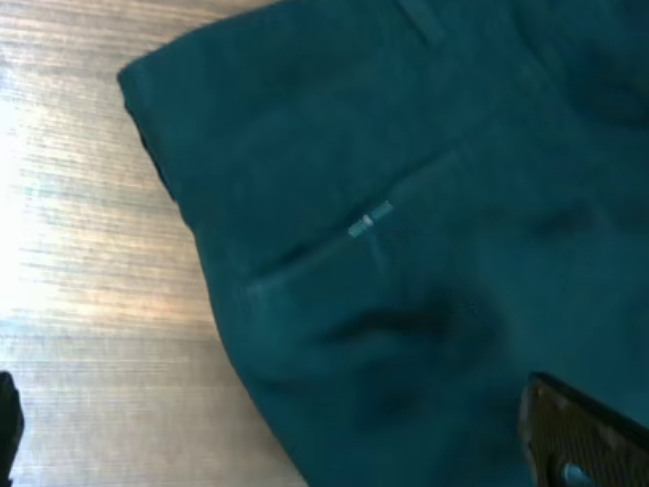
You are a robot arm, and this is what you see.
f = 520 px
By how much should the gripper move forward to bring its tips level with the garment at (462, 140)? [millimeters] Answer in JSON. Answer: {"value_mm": 173}
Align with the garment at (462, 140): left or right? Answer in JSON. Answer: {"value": "right"}
